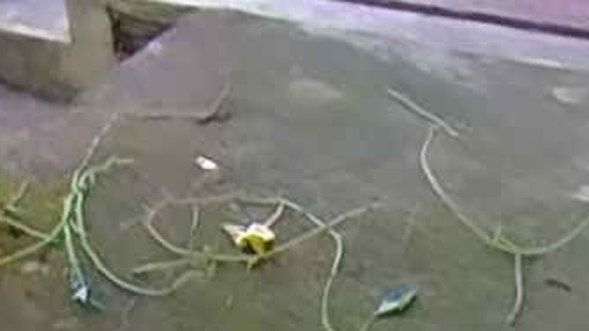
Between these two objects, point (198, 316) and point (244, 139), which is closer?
point (198, 316)

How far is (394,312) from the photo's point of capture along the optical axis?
1.423 meters

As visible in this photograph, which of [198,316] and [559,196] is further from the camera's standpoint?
[559,196]

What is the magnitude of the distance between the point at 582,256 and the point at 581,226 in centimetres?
7.2

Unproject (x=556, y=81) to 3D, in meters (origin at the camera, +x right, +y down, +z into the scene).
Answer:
(0.471, -0.151, 1.991)

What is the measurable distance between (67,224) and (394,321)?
1.887 feet

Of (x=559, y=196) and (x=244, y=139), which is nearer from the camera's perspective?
(x=559, y=196)

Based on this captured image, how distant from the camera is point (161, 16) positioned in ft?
8.952

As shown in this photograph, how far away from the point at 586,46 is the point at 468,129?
0.404 meters

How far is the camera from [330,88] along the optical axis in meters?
2.176

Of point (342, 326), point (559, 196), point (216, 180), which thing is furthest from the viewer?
point (216, 180)

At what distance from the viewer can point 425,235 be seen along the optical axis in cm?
157.2

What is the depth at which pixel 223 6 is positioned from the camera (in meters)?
2.636

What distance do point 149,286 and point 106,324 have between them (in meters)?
0.085

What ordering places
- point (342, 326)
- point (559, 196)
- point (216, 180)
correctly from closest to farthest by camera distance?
point (342, 326) < point (559, 196) < point (216, 180)

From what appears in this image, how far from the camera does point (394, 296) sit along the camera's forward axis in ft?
4.769

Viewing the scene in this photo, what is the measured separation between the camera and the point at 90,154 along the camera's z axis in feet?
6.360

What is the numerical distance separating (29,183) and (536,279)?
87.5cm

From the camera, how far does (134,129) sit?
1.942m

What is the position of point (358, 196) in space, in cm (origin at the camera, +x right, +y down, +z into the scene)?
(10.1, 4.8, 175.1)

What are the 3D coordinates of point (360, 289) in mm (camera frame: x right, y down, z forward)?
(89, 167, 1494)

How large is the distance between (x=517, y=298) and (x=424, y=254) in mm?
161

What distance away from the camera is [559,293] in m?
1.440
